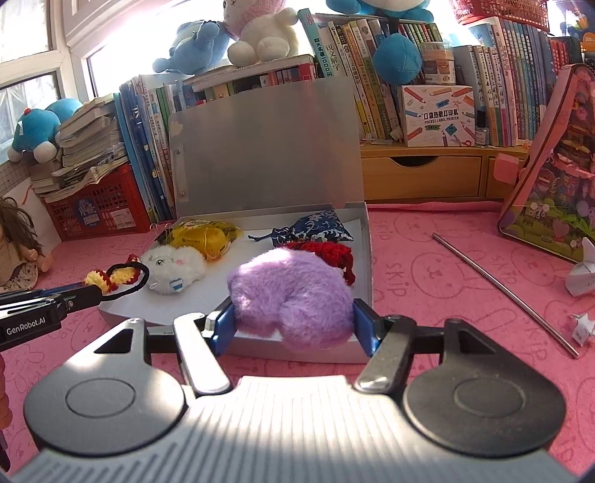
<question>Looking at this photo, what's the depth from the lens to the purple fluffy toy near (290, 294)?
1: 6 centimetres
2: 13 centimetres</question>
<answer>2</answer>
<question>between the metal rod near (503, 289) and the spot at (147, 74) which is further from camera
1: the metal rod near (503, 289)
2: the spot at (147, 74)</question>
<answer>2</answer>
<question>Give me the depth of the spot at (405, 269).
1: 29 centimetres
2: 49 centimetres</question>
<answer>1</answer>
